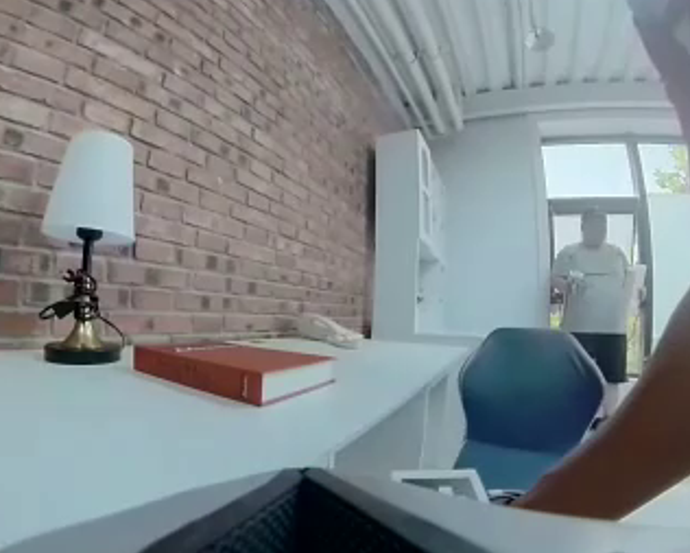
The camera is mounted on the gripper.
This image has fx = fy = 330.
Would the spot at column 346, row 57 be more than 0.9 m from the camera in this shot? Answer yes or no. Yes.
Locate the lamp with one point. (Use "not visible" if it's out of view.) column 81, row 278
